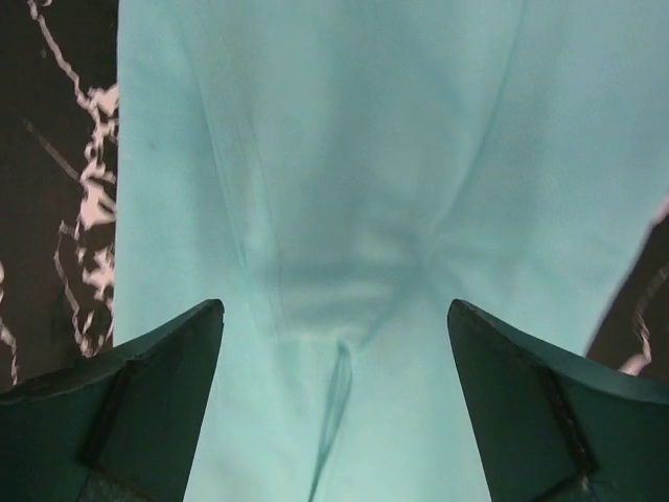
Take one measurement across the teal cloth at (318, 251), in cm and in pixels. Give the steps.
True size ≈ 23.9 cm
Endpoints: (117, 251), (637, 251)
Apparent size = 637 - 117 = 520 px
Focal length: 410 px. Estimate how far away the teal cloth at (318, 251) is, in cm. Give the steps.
Depth = focal length × true size / apparent size = 410 × 23.9 / 520 = 18.8 cm
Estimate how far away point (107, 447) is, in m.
0.08
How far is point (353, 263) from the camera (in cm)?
18.9
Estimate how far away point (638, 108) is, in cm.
16.0
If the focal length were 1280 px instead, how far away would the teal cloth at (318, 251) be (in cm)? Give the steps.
Depth = focal length × true size / apparent size = 1280 × 23.9 / 520 = 58.8 cm
